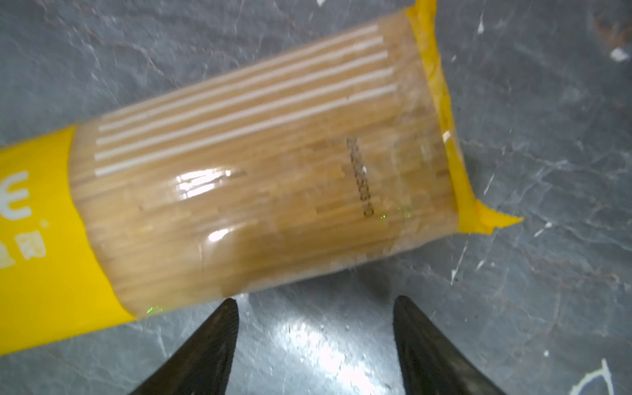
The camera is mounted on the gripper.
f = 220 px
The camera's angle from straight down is 5°.
